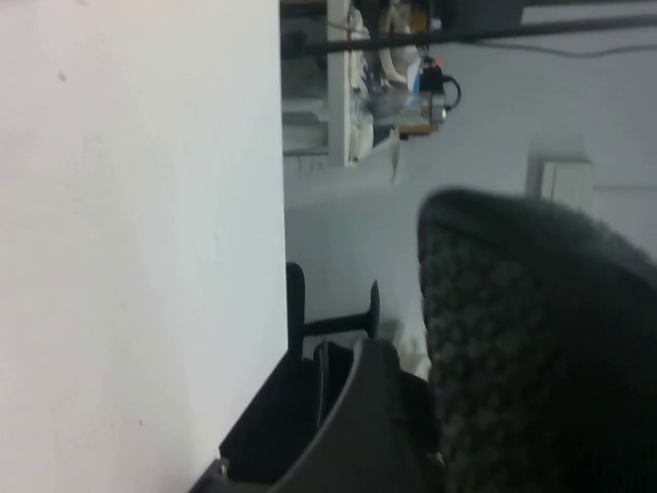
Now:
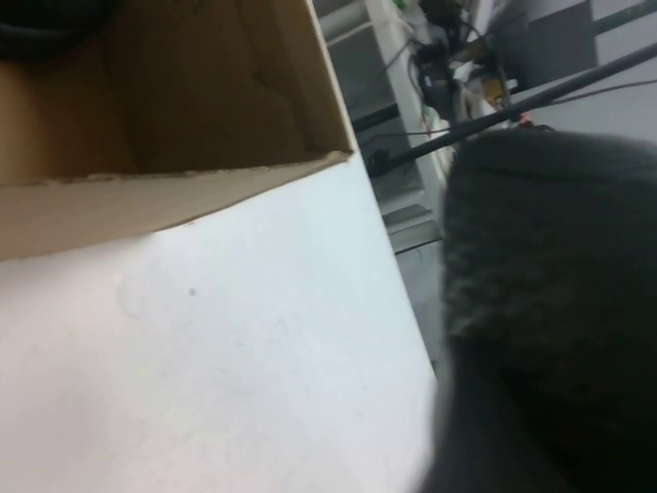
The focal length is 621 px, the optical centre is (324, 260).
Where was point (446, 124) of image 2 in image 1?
[366, 32]
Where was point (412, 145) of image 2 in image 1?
[329, 39]
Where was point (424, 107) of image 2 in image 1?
[352, 7]
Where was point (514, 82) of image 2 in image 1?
[439, 23]
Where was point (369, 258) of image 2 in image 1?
[257, 130]
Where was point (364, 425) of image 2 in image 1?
[206, 288]
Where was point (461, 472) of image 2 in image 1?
on the gripper
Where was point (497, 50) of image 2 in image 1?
out of view
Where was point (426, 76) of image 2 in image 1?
out of view
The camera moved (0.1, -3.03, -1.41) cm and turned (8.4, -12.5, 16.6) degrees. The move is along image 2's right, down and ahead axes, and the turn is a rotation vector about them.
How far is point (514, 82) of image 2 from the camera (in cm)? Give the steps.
Same point in image 1: (439, 23)
Lens distortion: small
Without the rotation = (439, 23) rotated by (-8.4, 12.5, -16.6) degrees = (514, 70)
Shift in y = 70 − 82 = -12 px
Pixels from centre = 70 − 260 = -190 px
Depth = (focal length × move down − pixels from centre × move ahead) ÷ shift = (621 × (-3.03) − (-190) × (-1.41)) ÷ (-12) = (-1881.63 − 267.9) ÷ (-12) = -2149.53 ÷ (-12) = 179.1 cm
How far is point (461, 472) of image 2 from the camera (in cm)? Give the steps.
Same point in image 1: it moves with the camera, so can't triangulate
Depth by eye ≈ 6.7 cm
